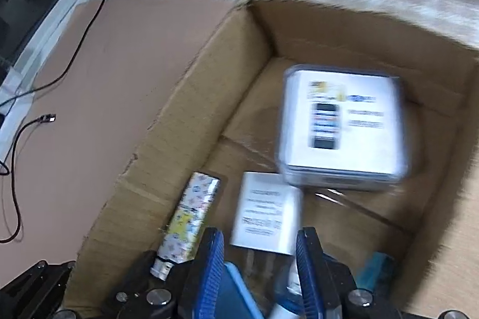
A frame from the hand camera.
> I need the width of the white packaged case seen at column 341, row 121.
6.9 cm
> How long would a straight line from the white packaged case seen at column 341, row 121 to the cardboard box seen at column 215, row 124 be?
10.0 cm
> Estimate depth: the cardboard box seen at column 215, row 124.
23.3 cm
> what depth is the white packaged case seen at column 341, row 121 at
17.0 cm
